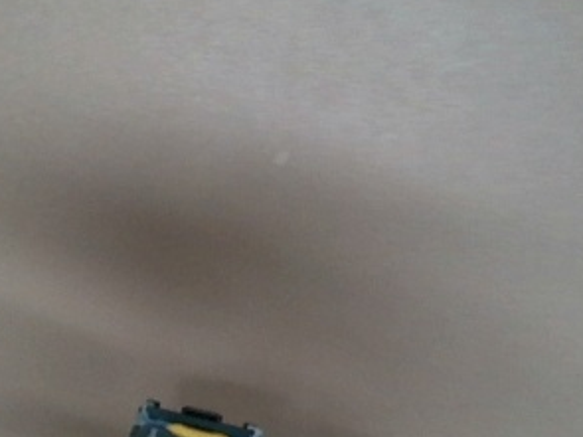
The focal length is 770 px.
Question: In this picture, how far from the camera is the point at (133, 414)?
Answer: roughly 0.223 meters

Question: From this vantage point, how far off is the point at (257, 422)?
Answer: roughly 0.225 meters

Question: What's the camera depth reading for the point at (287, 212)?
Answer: roughly 0.217 meters

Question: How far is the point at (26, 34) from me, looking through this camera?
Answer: roughly 0.208 meters

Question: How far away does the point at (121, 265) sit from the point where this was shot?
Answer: roughly 0.217 meters

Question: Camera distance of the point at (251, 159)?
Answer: roughly 0.215 meters

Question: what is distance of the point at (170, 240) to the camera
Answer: roughly 0.217 meters

